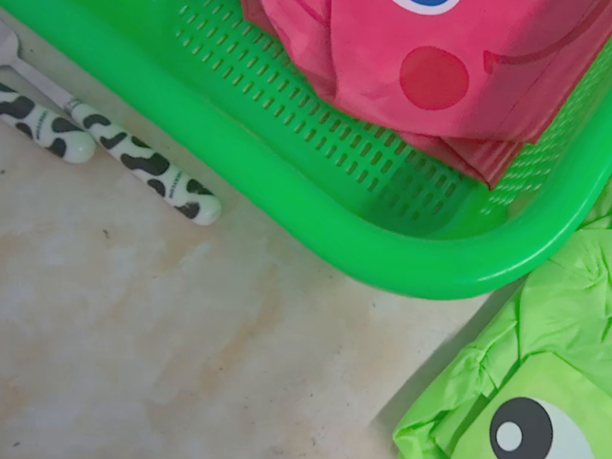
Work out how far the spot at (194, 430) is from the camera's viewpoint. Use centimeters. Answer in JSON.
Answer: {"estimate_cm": 23.9}
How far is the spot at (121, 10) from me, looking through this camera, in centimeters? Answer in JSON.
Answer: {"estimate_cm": 27.4}
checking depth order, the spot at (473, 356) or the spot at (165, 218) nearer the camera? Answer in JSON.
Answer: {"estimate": "spot at (473, 356)"}
